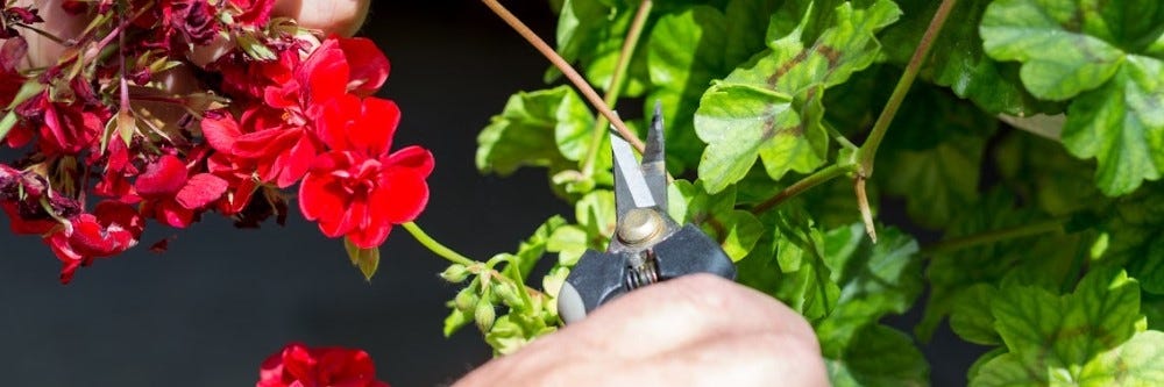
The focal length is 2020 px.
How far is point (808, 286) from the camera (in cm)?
64.7
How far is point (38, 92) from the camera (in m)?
0.581
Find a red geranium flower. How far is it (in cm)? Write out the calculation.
Pixel: (364, 174)
Opposite edges: (356, 245), (373, 98)
Size in the image = √((373 − 356)² + (245 − 98)²) = 148 px
Real size ≈ 4.4 cm
Depth = focal length × real size / size in the image = 2020 × 4.4 / 148 = 60.1 cm
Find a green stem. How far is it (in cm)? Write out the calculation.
Pixel: (993, 237)
Opposite edges: (918, 251), (1065, 220)
Size in the image = √((1065 − 918)² + (251 − 220)²) = 150 px
Real size ≈ 5.5 cm
Depth = focal length × real size / size in the image = 2020 × 5.5 / 150 = 74.1 cm
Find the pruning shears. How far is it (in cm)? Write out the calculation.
Pixel: (639, 236)
Opposite edges: (579, 320), (660, 106)
Size in the image = √((660 − 579)² + (320 − 106)²) = 229 px
Real size ≈ 6.6 cm
Depth = focal length × real size / size in the image = 2020 × 6.6 / 229 = 58.2 cm
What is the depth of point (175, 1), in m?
0.577
